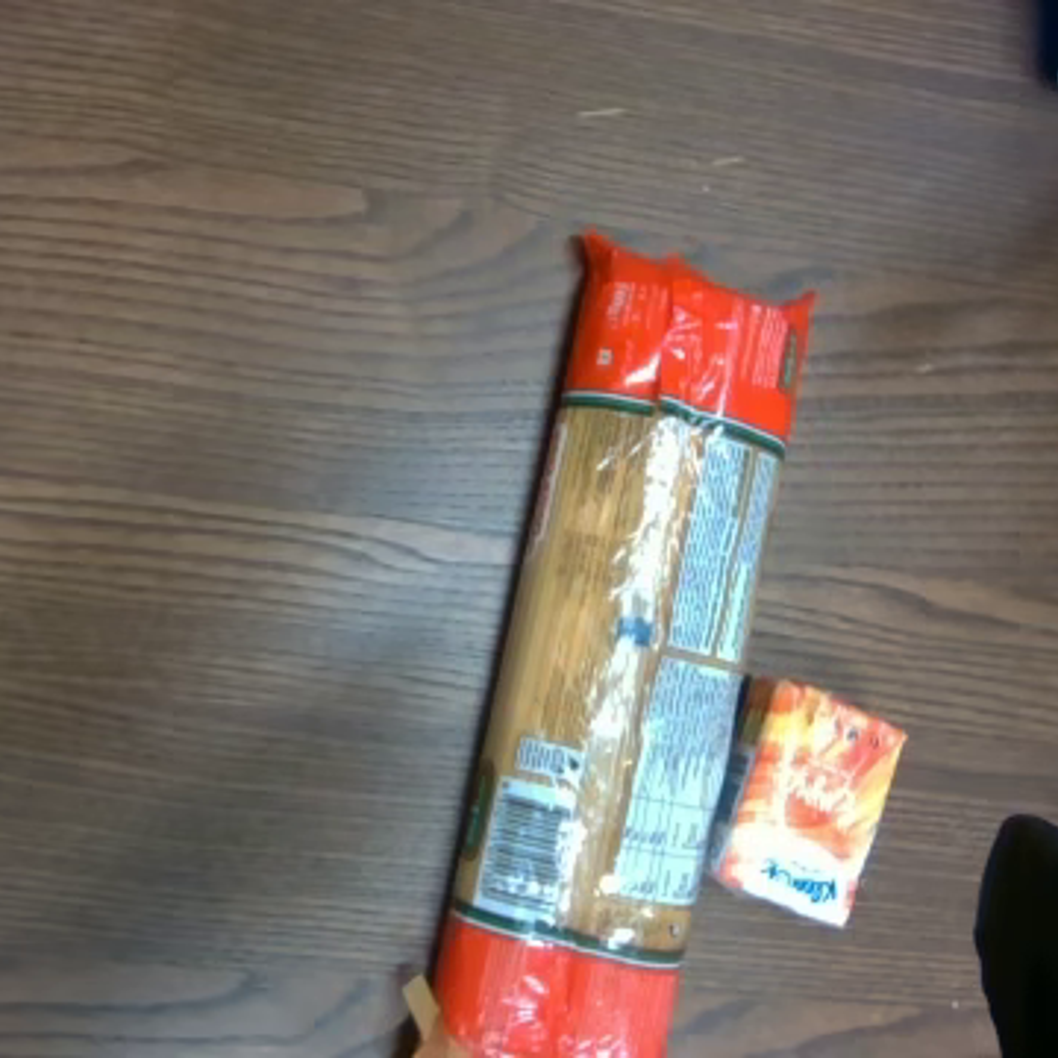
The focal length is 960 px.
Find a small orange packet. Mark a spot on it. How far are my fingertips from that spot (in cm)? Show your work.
Where the fingertips would meet: pixel (453, 871), depth ≈ 9.5 cm
Small orange packet: pixel (818, 753), depth ≈ 33.3 cm
Ahead = object depth - fingertip depth = 33.3 - 9.5 = 23.8 cm
Right of the fingertips ≈ 12.5 cm
Down from the fingertips ≈ 4.3 cm
Total distance = sqrt(ahead^2 + right^2 + down^2) = sqrt(23.8^2 + 12.5^2 + 4.3^2) = 27.2 cm
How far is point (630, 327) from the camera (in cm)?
33.5
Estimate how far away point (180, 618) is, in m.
0.338
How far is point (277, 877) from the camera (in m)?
0.335
